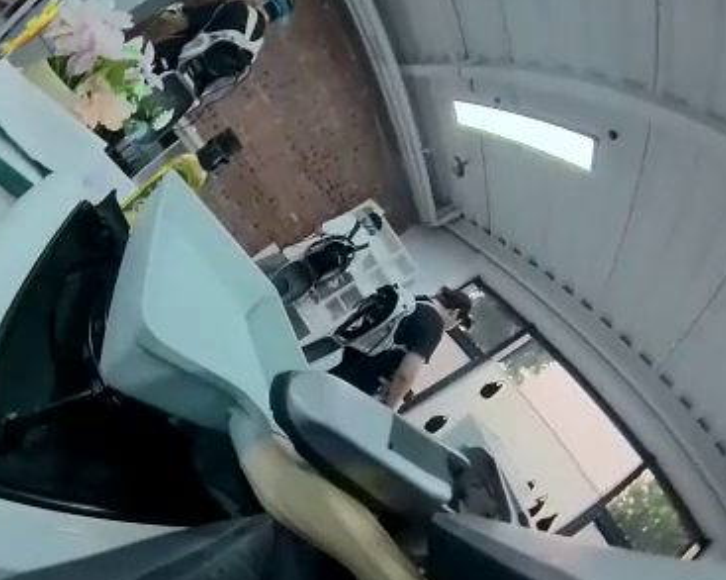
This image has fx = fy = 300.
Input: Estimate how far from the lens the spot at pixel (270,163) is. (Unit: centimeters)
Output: 315.7 centimeters.
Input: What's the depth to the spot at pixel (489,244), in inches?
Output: 141.5 inches.
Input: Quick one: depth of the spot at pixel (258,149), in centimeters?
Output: 303.1 centimeters.
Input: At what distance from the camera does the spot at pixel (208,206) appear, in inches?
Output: 120.6 inches.
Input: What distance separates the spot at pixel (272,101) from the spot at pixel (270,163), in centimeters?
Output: 62.2 centimeters.
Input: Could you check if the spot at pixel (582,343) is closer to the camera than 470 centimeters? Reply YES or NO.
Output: YES.
